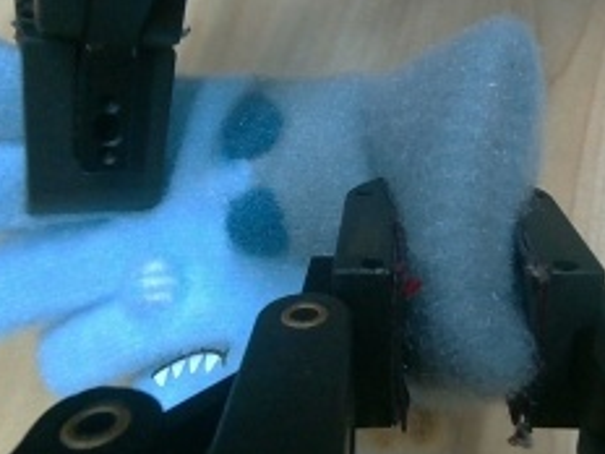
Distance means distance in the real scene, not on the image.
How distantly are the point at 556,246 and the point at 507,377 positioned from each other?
1.9cm

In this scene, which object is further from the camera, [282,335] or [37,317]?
[37,317]

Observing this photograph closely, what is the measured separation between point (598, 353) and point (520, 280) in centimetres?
1.5

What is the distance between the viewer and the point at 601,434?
6.7cm

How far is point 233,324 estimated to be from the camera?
0.113 meters

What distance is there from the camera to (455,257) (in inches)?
3.15

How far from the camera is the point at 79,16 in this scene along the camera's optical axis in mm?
98

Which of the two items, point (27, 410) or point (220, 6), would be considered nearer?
point (27, 410)

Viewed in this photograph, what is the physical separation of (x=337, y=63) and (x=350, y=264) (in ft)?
0.416

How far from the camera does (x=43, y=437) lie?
0.196 feet

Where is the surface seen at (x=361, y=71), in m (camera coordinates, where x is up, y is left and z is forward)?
(0.051, -0.020, 0.183)

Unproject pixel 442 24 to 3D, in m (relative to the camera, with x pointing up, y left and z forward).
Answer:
(0.066, -0.045, 0.176)

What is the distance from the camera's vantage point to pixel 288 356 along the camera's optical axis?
64 mm

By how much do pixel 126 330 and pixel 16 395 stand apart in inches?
3.66

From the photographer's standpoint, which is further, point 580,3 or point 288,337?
point 580,3

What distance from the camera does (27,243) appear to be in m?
0.147

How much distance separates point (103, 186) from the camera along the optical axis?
12.2 cm

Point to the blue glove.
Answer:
(269, 210)
